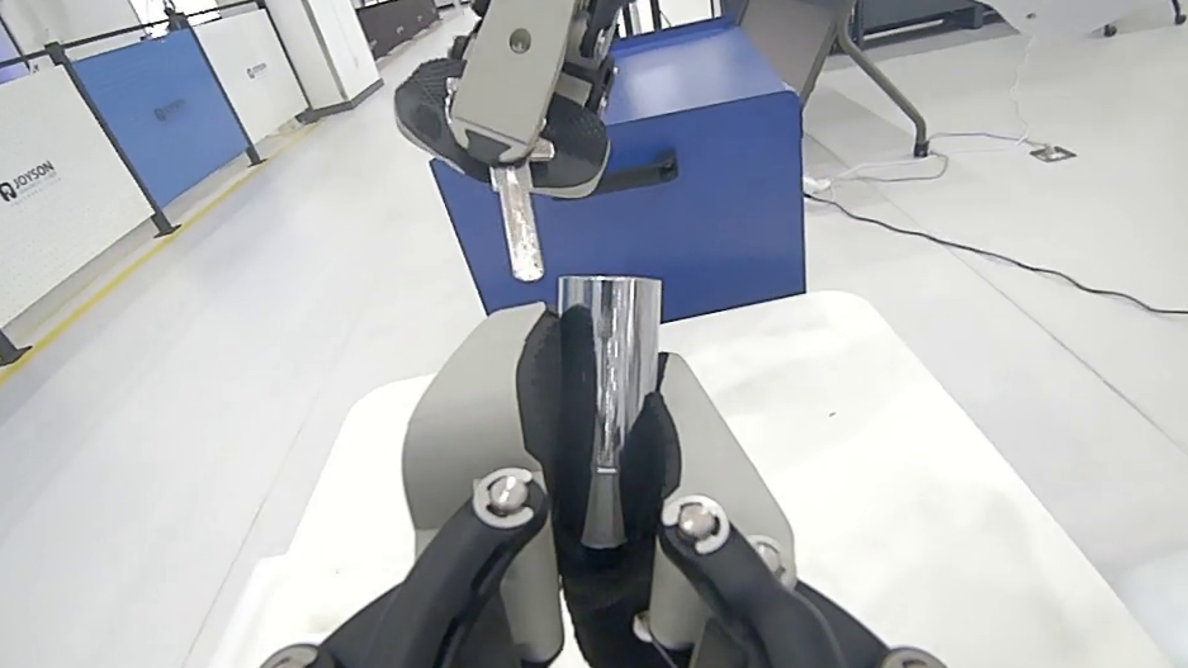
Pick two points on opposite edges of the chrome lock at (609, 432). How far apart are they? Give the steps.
Actual span ≈ 5.0 cm
Edge pixels: (609, 276), (609, 548)
Span in the image = 548 − 276 = 272 px
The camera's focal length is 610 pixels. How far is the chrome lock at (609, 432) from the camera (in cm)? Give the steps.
Depth = focal length × actual span / span in the image = 610 × 5.0 / 272 = 11.2 cm
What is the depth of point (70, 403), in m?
2.180
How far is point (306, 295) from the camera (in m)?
2.512
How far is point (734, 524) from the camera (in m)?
0.091
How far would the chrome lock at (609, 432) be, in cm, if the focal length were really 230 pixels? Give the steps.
Depth = focal length × actual span / span in the image = 230 × 5.0 / 272 = 4.2 cm
